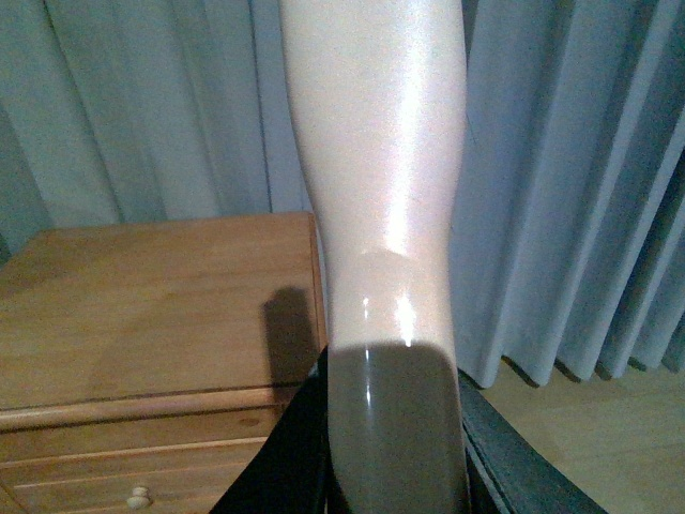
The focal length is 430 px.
(1) Say how much deeper point (559, 388) sits than point (268, 473).
Solution: 43 inches
(2) Give an estimate of the distance between point (492, 261) and point (268, 473).
Solution: 36 inches
(3) Is point (492, 261) more in the foreground than point (120, 397)? Write 1 for yes and 0 for no.
Solution: 0
(4) Of point (492, 145) and point (308, 125), which has the smaller depth?
Solution: Point (308, 125)
(5) Point (492, 145) and point (308, 125): distance?
Solution: 29 inches
